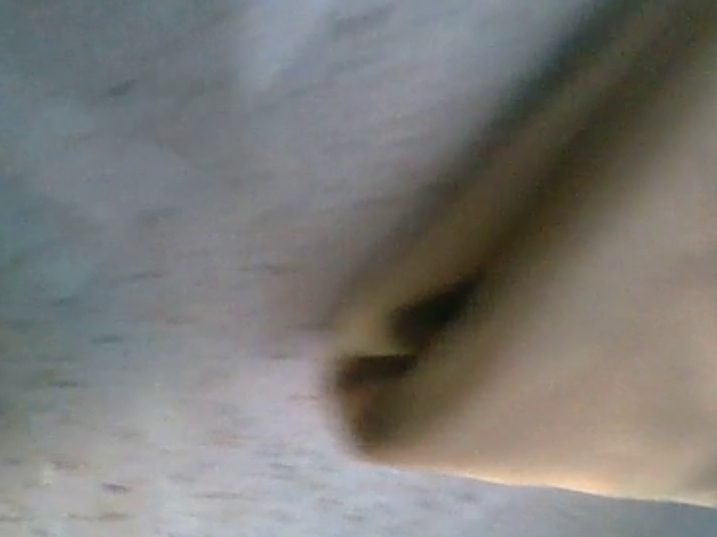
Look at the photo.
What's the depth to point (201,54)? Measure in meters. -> approx. 0.077 m
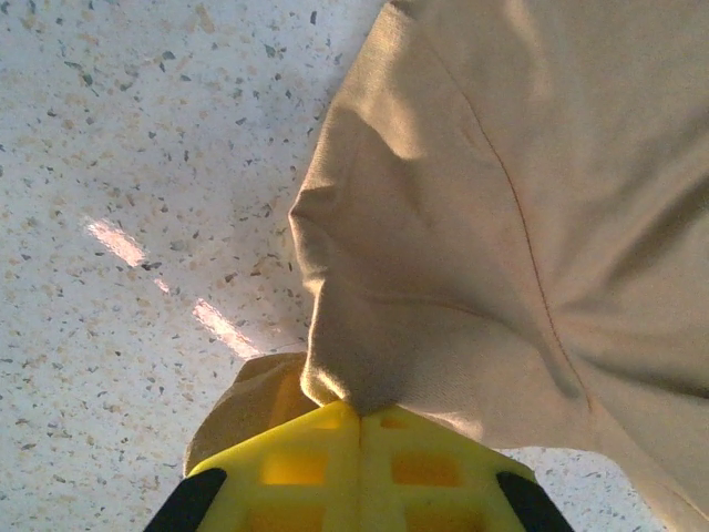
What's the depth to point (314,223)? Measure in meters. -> approx. 0.143 m
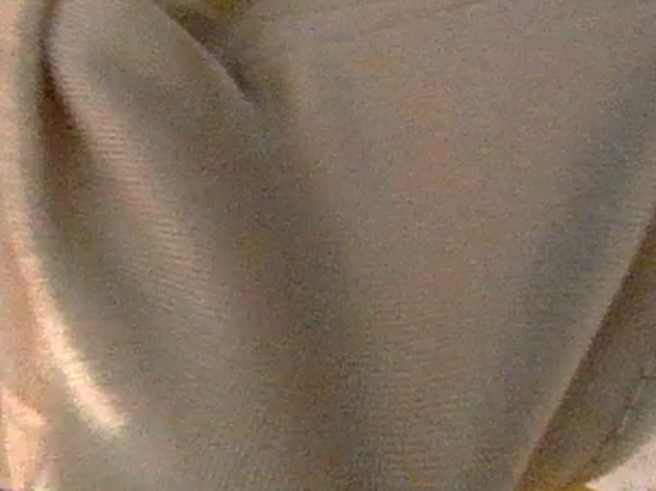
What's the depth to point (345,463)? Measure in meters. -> approx. 0.080 m
